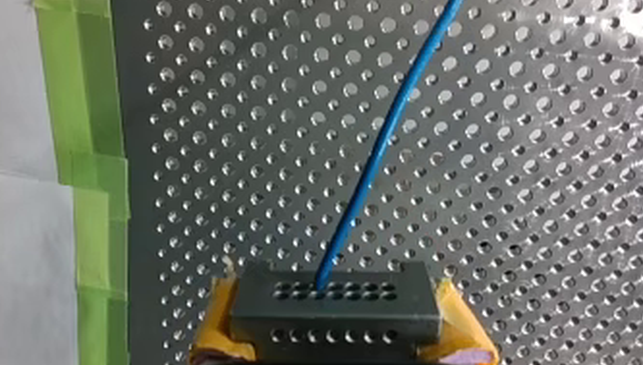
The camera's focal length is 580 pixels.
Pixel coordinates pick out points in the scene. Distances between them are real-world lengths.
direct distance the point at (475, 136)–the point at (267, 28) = 15 cm
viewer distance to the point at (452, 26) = 36 cm
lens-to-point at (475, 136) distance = 38 cm
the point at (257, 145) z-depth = 40 cm
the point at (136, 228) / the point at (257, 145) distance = 11 cm
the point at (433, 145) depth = 38 cm
